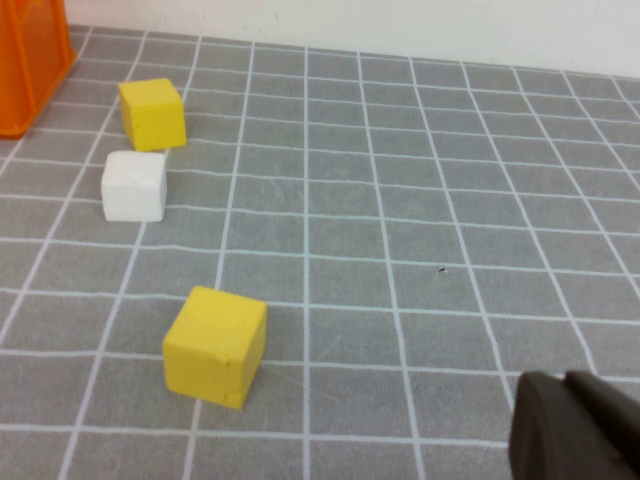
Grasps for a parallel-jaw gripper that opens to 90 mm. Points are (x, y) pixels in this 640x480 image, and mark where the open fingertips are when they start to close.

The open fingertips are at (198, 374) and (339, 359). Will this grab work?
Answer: No

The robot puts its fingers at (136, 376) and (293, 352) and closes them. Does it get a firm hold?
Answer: Yes

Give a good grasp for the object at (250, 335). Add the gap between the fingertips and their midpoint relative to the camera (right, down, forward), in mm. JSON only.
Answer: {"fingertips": [[156, 345], [280, 376]], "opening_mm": 59, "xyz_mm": [-46, 49, 276]}

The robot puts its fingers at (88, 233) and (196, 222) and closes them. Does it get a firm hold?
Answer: No

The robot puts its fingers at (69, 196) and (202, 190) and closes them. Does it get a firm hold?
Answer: Yes

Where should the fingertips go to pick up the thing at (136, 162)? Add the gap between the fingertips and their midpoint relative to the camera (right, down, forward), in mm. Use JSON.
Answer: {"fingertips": [[89, 194], [184, 197]], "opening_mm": 54, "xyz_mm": [-108, -35, 365]}

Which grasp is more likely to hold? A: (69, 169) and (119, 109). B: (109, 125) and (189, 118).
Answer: B

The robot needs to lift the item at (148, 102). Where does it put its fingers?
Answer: [[110, 131], [193, 121]]

